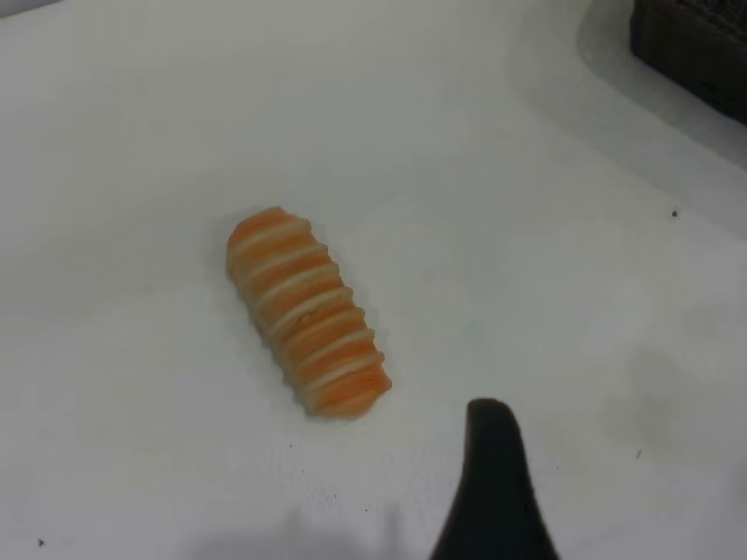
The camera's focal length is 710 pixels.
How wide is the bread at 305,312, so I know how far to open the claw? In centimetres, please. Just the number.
6.6
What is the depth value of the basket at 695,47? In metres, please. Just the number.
0.535
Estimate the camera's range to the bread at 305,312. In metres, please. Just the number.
0.439
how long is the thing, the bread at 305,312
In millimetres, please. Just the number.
146
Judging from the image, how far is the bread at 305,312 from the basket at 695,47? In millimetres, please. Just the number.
353
